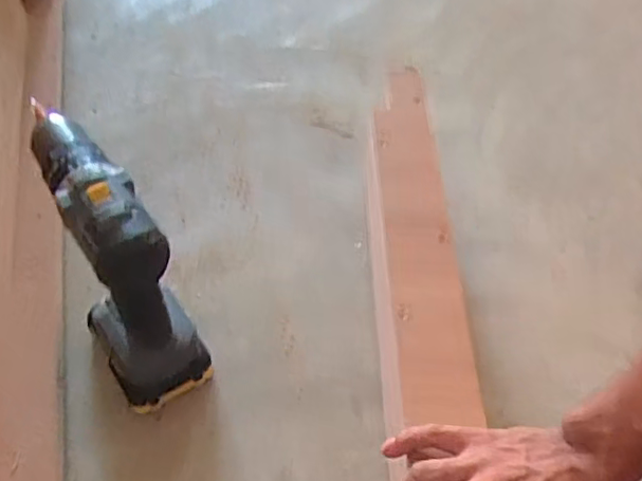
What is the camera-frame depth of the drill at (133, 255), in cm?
53.7
